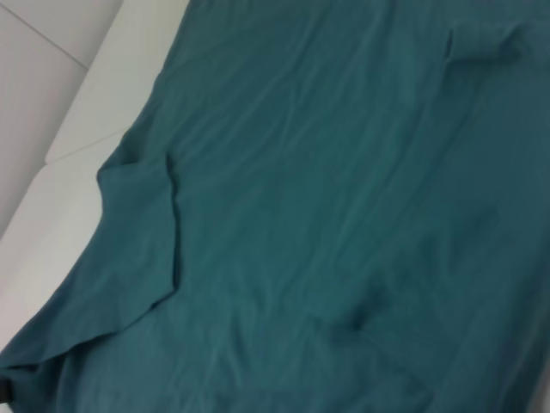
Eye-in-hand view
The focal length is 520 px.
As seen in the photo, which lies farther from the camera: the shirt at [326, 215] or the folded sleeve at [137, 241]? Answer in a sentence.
Looking at the shirt at [326, 215] and the folded sleeve at [137, 241], the one further back is the folded sleeve.

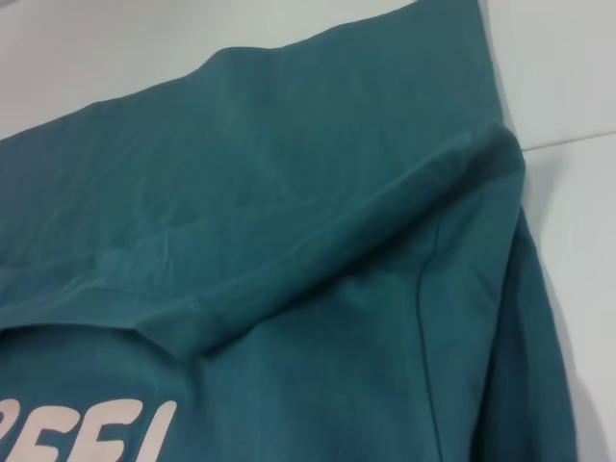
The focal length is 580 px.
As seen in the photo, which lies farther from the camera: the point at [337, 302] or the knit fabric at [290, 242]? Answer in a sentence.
Looking at the point at [337, 302] and the knit fabric at [290, 242], the one further back is the knit fabric at [290, 242].

